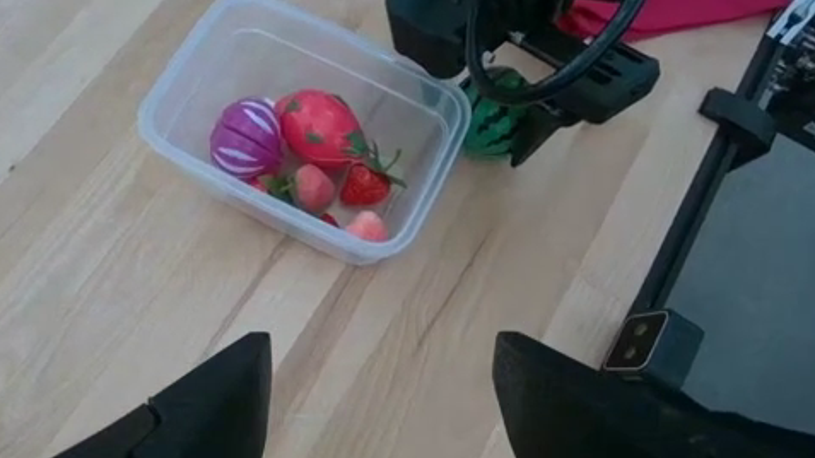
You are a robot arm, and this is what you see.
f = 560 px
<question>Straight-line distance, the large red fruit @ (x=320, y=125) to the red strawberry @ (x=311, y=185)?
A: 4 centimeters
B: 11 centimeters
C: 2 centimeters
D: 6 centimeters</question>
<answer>A</answer>
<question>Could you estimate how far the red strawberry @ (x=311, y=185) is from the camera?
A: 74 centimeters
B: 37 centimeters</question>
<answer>B</answer>
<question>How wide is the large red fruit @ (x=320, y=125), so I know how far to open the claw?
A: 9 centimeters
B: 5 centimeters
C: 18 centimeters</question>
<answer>B</answer>
